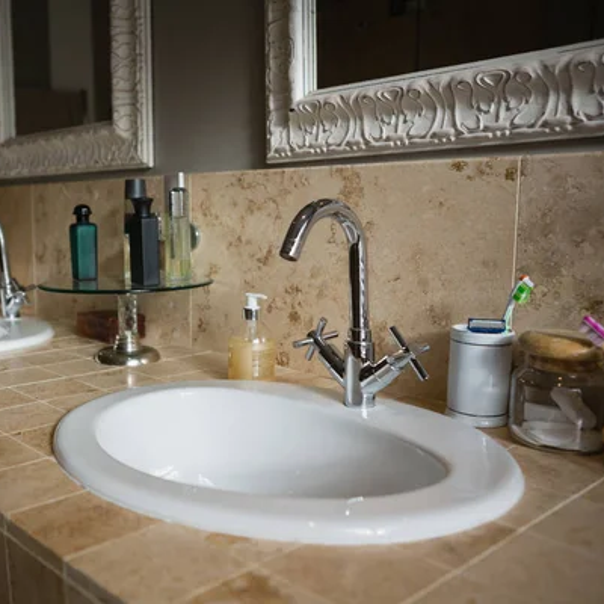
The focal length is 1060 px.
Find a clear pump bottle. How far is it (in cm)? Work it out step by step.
Pixel: (177, 231)
Endpoints: (177, 172), (178, 281)
Apparent size = √((178 − 177)² + (281 − 172)²) = 109 px
Real size ≈ 16.7 cm
Distance = focal length × real size ÷ apparent size = 1060 × 16.7 ÷ 109 = 162.4 cm
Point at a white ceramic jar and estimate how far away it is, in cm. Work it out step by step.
Pixel: (479, 376)
Endpoints: (479, 334), (479, 426)
Apparent size = 426 − 334 = 92 px
Real size ≈ 10.6 cm
Distance = focal length × real size ÷ apparent size = 1060 × 10.6 ÷ 92 = 122.1 cm
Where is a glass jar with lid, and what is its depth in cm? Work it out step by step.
Pixel: (563, 391)
Endpoints: (560, 449), (565, 331)
Apparent size = √((565 − 560)² + (449 − 331)²) = 118 px
Real size ≈ 12.7 cm
Distance = focal length × real size ÷ apparent size = 1060 × 12.7 ÷ 118 = 114.1 cm
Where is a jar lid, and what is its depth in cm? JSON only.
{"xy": [562, 351], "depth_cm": 112.4}
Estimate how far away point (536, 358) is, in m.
1.148
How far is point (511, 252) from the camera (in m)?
1.248
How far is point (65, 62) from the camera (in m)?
1.977
